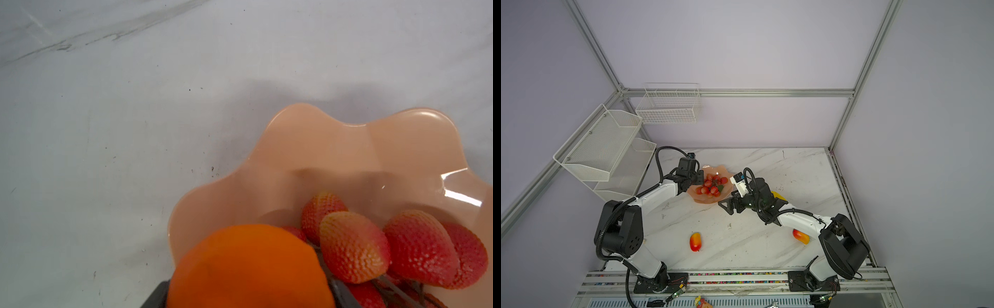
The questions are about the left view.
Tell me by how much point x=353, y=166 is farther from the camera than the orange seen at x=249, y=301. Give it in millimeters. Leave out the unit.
113
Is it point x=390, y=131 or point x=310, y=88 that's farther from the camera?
point x=310, y=88
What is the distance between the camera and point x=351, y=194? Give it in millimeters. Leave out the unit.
190
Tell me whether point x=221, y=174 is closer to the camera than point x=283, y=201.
No
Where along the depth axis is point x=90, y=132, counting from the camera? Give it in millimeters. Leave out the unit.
246
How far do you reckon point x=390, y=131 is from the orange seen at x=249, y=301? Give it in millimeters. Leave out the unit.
151
